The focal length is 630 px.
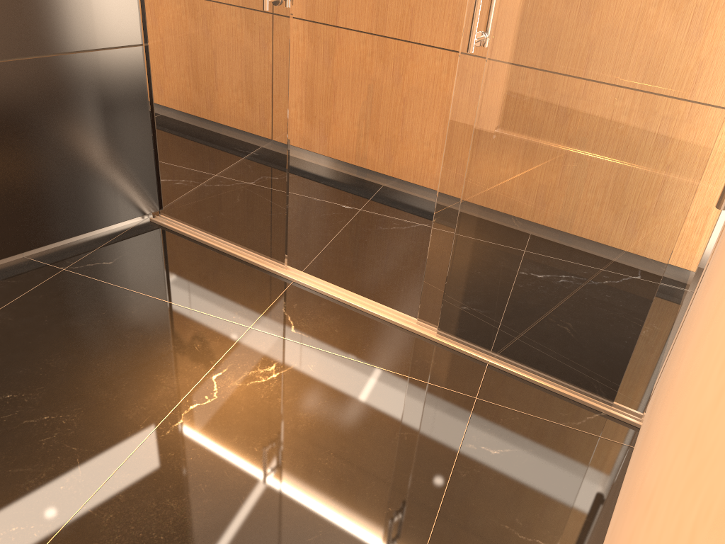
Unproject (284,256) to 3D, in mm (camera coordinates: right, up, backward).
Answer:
(-383, 78, -3077)

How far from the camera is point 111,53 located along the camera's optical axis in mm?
2901

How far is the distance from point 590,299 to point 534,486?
694 mm

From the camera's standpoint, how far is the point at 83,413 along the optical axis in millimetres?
2215

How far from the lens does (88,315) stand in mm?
2693

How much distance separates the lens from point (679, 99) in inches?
73.7

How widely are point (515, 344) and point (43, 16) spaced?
238 cm

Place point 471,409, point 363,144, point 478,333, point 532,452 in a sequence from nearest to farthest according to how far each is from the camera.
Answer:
1. point 532,452
2. point 471,409
3. point 478,333
4. point 363,144

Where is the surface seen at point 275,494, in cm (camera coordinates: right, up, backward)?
(-28, -70, -199)

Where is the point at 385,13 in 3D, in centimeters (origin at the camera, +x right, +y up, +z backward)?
(13, 147, -358)

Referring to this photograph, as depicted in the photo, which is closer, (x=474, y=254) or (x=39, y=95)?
(x=474, y=254)

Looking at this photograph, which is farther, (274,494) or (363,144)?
(363,144)

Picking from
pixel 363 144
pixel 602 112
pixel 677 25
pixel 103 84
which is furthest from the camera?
pixel 363 144

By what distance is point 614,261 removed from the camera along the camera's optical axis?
2.18 metres

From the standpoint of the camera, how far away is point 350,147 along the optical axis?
161 inches

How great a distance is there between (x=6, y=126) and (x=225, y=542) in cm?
200

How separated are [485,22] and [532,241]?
78 cm

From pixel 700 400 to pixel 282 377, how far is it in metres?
1.70

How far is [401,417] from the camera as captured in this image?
2.33 metres

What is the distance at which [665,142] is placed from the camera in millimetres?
1940

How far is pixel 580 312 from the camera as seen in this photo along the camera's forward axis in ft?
7.65

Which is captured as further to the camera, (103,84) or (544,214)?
(103,84)

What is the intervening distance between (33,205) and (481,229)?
206cm
